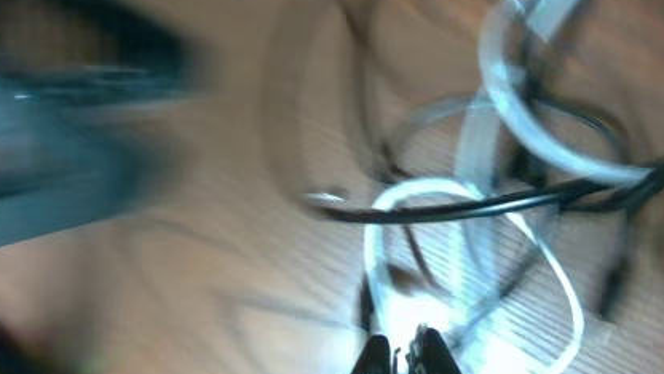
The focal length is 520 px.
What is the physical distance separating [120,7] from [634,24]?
21.4 centimetres

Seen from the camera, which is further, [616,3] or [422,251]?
[422,251]

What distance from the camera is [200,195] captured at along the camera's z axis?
0.374 meters

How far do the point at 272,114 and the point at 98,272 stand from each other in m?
0.213

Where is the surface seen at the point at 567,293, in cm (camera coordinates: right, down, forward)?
(11.8, 5.3, 24.6)

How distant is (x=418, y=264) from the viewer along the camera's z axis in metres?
0.288

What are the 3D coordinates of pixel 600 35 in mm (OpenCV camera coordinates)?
(128, -72, 233)

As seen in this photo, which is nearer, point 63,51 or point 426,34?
point 63,51

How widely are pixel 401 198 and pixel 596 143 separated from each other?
0.107m

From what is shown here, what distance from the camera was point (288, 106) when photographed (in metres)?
0.332

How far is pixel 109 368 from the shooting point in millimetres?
437

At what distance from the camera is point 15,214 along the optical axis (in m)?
0.093

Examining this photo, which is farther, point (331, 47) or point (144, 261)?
point (144, 261)

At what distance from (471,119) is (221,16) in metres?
0.188

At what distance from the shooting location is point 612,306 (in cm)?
23.5

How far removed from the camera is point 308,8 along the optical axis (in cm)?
32.0

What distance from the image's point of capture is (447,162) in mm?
277
